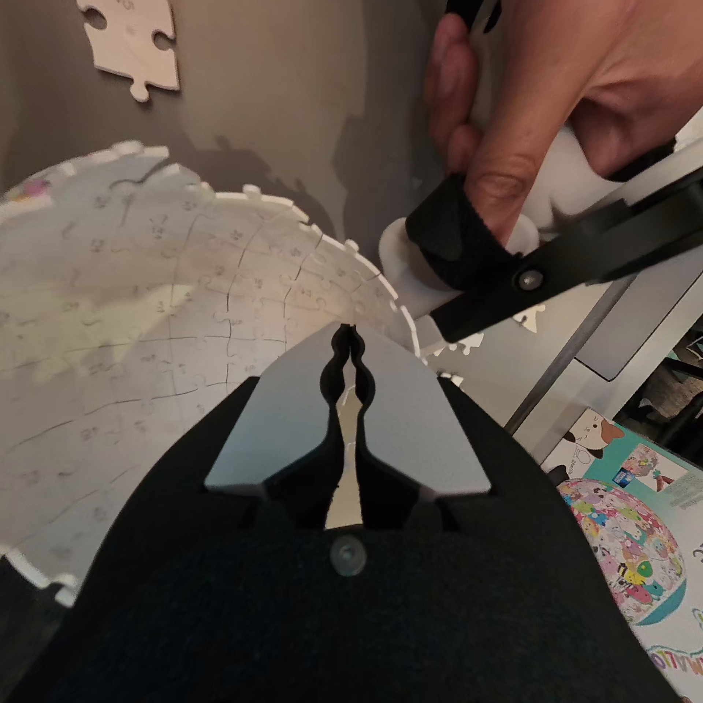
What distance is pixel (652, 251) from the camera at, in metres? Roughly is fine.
0.08
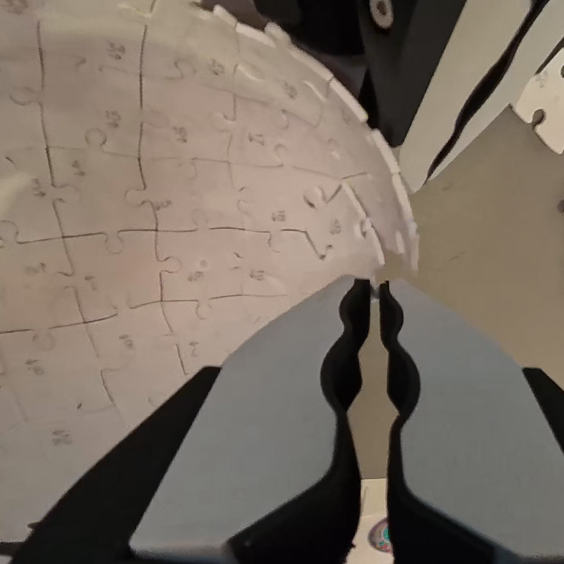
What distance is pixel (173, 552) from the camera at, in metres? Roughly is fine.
0.06
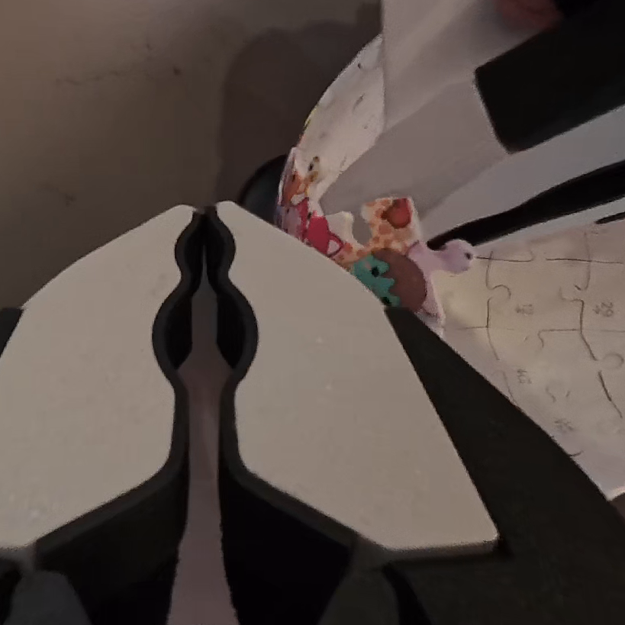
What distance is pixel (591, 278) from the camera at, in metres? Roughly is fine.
0.21
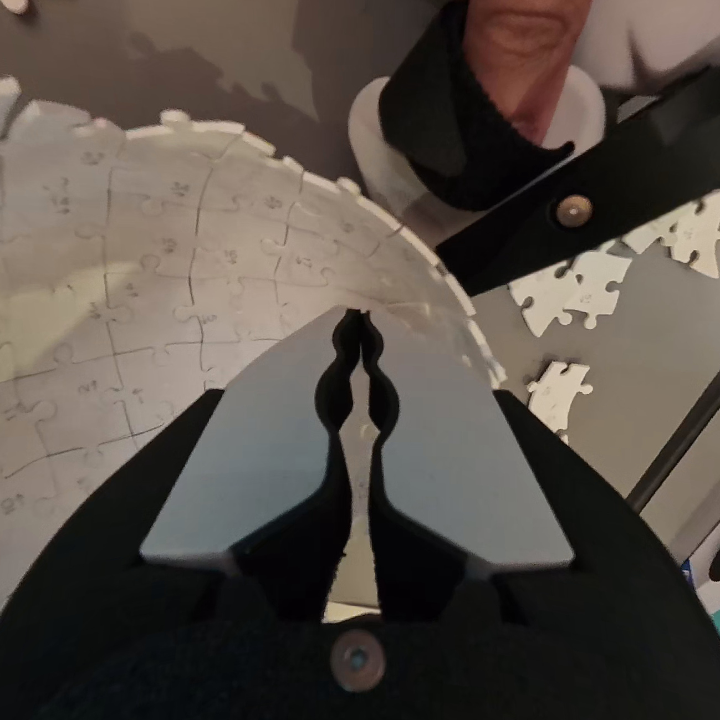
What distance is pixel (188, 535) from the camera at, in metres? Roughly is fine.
0.07
